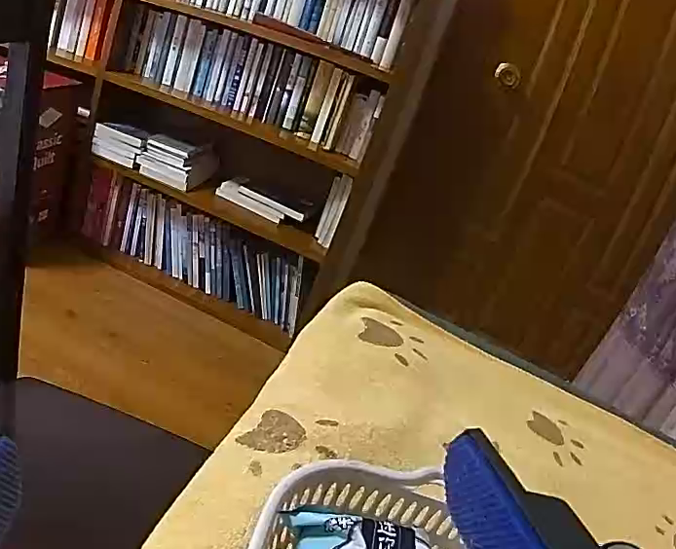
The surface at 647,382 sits 4.6 ft from the camera.
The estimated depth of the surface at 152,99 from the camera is 5.6 ft.
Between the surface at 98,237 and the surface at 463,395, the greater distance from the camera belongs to the surface at 98,237.
